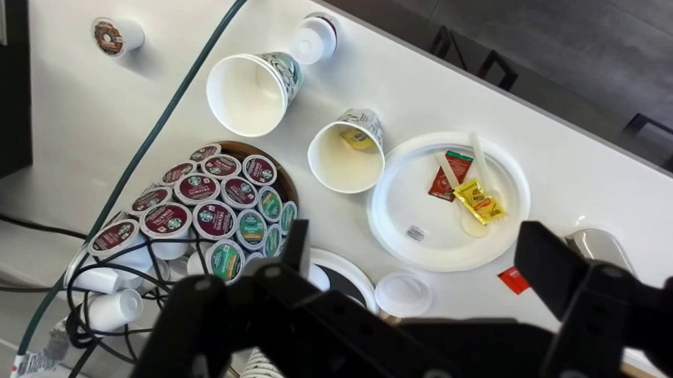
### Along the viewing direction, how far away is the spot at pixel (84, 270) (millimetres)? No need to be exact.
Approx. 377 mm.

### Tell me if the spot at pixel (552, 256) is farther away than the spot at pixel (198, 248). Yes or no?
No.

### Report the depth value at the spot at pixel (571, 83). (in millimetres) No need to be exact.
Approx. 1201 mm.

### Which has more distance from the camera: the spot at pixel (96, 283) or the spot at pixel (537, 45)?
The spot at pixel (537, 45).

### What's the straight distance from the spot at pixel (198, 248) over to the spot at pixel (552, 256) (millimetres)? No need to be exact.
Approx. 355 mm.

